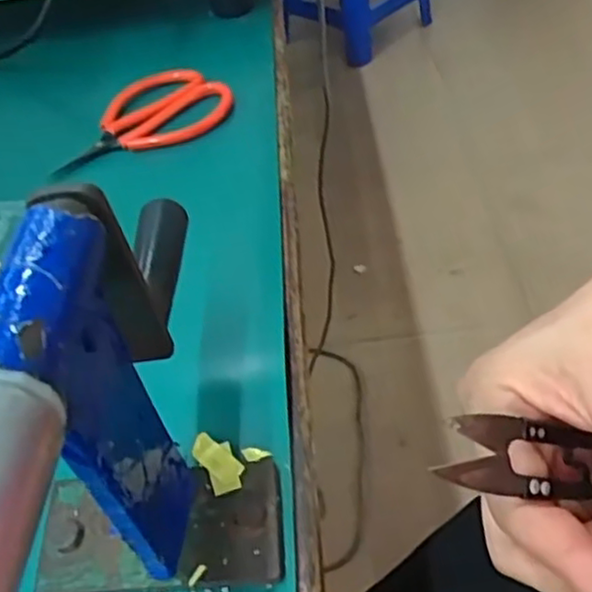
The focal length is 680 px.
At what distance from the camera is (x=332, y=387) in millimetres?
1056

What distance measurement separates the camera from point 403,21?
6.000 feet

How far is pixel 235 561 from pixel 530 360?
0.115m

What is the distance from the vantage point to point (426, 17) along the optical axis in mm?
1878

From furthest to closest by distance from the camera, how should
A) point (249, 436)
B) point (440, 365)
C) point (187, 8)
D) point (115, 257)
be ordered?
point (440, 365) > point (187, 8) > point (249, 436) > point (115, 257)

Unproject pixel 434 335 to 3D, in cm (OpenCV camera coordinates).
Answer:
(24.2, 7.0, 119.2)

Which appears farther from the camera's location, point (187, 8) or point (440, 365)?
point (440, 365)

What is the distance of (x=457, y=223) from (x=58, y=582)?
131.4cm

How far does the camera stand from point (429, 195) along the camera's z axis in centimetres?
151.9

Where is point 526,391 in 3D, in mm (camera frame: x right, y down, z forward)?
(74, 31, 220)

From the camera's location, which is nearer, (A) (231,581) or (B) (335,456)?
(A) (231,581)

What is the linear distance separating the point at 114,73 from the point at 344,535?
2.242 ft

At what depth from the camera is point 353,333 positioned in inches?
47.61

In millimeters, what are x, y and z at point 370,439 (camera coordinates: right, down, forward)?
(113, 219, 1037)

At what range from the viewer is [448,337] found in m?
1.186

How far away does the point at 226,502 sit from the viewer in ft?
0.752

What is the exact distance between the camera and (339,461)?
0.969 metres

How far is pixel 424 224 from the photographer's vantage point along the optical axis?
4.702 feet

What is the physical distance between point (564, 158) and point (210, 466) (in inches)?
58.88

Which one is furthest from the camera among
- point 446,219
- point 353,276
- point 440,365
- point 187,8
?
point 446,219

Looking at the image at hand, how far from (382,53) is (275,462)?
171.9 cm

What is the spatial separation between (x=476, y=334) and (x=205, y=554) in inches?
40.33
